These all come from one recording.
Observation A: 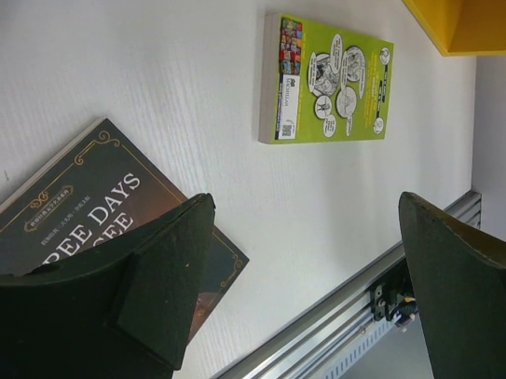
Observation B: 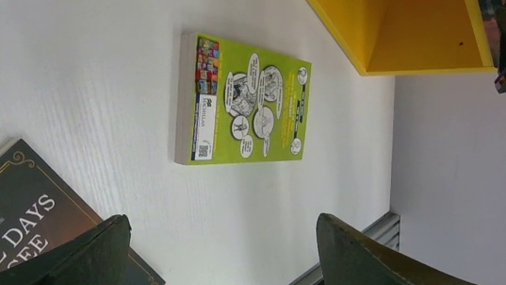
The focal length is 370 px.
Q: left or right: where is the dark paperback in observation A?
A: left
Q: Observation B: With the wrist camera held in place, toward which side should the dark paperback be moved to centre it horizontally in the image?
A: right
